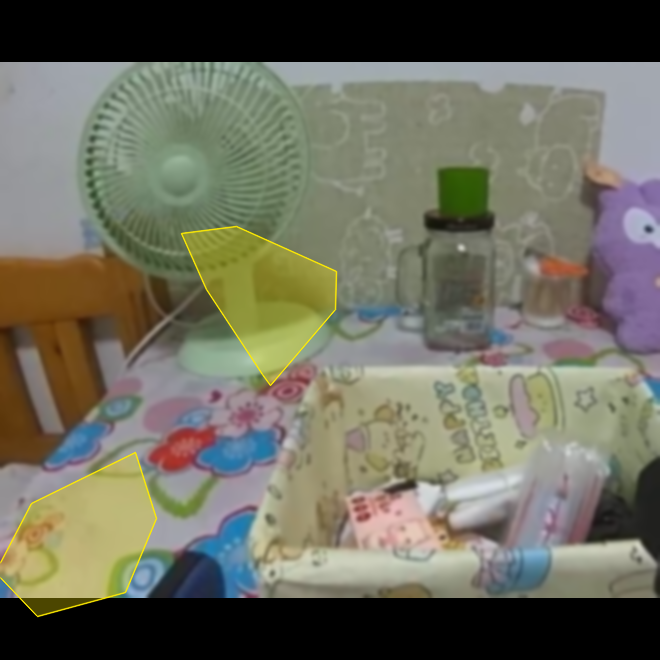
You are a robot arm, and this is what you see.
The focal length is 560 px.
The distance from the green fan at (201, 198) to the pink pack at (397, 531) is 32.0 cm.
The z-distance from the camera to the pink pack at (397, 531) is 27.6 cm.
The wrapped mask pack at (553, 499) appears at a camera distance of 22.7 cm.
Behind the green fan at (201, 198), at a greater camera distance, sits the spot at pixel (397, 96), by 16.1 cm.
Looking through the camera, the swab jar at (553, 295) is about 59.9 cm away.
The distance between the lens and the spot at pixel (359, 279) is 71.3 cm.
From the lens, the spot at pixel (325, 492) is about 29.8 cm away.
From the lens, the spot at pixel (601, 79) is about 57.4 cm away.
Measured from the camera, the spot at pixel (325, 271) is 71.5 cm away.
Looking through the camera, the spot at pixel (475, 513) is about 26.3 cm away.
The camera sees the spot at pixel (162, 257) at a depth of 50.2 cm.
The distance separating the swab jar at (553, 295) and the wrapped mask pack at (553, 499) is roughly 41.9 cm.
